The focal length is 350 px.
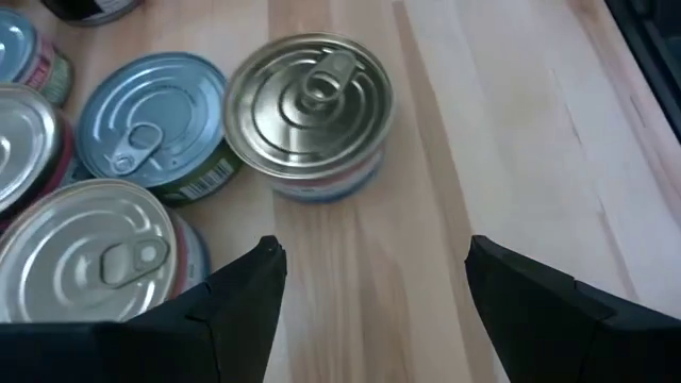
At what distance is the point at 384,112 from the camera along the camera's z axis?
16.5cm

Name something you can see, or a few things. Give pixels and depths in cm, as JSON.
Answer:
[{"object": "gold-lidded tin", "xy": [309, 112], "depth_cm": 17.0}]

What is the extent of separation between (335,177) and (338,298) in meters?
0.064

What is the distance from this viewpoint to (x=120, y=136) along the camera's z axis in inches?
7.25

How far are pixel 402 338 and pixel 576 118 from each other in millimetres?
164

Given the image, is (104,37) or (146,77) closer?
(146,77)

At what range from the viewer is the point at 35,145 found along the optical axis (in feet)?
0.576

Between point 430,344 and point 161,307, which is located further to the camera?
point 430,344

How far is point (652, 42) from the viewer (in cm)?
21.9

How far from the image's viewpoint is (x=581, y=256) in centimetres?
17.6

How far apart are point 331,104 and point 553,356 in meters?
0.137

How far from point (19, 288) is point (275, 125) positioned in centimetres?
12.9

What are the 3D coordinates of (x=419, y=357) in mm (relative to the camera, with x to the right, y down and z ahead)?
(37, 79, 165)

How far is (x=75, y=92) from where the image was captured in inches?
9.41

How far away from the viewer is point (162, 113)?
189 millimetres

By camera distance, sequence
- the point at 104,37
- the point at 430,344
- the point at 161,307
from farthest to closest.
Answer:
the point at 104,37, the point at 430,344, the point at 161,307

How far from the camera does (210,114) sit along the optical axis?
0.185 metres

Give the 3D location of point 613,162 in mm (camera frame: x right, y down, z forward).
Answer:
(153, -19, 193)
